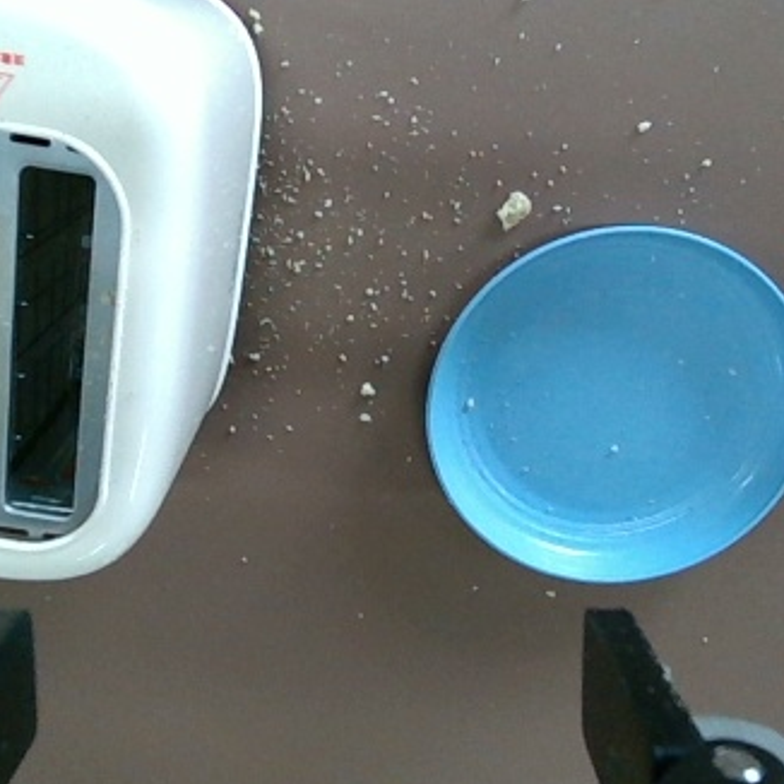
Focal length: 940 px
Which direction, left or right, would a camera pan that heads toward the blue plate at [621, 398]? right
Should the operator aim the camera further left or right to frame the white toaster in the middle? left
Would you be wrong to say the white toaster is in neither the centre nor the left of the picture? yes
